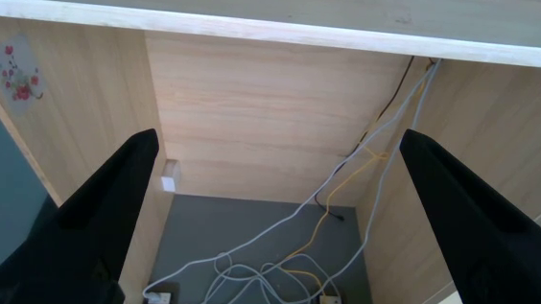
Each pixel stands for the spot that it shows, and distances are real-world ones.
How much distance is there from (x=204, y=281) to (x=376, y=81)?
80.8cm

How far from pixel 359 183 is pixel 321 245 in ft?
0.85

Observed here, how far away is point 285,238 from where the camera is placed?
3.758 feet

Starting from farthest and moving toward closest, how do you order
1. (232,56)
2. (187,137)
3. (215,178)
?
(215,178), (187,137), (232,56)

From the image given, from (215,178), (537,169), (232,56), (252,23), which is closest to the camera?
(252,23)

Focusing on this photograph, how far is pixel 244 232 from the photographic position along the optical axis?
1147mm

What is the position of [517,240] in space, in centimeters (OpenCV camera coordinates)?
(5.9, 2.1, 7.8)

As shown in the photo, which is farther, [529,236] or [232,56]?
[232,56]

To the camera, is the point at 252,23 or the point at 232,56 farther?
the point at 232,56

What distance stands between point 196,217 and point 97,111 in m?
0.69

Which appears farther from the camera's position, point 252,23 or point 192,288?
point 192,288

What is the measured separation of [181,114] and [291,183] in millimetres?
470

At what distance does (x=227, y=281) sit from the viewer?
104.1cm

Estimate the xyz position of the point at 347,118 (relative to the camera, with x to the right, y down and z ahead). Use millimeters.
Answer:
(230, -98, 952)

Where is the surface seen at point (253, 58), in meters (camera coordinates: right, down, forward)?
(-0.042, -0.238, 0.808)

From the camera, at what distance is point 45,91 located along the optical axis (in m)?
0.42

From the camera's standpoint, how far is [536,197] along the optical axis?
0.52 m

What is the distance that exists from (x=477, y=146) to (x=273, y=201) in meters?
0.73

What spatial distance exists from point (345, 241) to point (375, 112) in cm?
49.3

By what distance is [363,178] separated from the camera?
113.2 cm

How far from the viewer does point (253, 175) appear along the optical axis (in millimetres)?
1137

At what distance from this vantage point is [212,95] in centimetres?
88.7

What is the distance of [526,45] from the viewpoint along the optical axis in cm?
26.5
